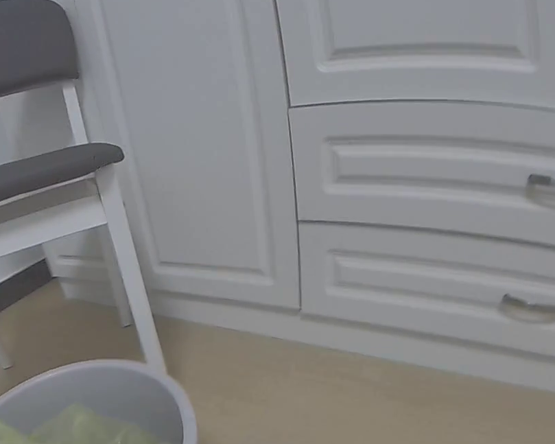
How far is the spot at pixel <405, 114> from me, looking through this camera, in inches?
20.3 inches.
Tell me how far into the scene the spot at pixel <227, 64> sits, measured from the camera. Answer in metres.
0.587 metres.
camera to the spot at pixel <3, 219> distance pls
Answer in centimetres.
34.0 centimetres.
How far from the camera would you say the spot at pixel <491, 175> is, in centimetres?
49.3 centimetres.
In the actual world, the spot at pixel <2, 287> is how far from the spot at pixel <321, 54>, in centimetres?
115.2 centimetres.
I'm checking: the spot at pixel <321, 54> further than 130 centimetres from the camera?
No.
